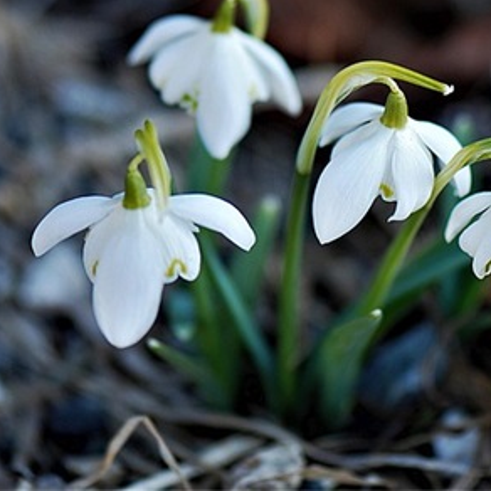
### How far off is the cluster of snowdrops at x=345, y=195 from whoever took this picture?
The cluster of snowdrops at x=345, y=195 is at a depth of 25.6 centimetres.

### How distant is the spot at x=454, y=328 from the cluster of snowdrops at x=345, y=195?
The distance separating the cluster of snowdrops at x=345, y=195 and the spot at x=454, y=328 is roughly 6.9 centimetres.

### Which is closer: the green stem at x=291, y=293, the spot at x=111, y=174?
Looking at the green stem at x=291, y=293 and the spot at x=111, y=174, what sits nearer the lens is the green stem at x=291, y=293.

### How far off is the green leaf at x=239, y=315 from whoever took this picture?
The green leaf at x=239, y=315 appears at a camera distance of 29.9 centimetres.

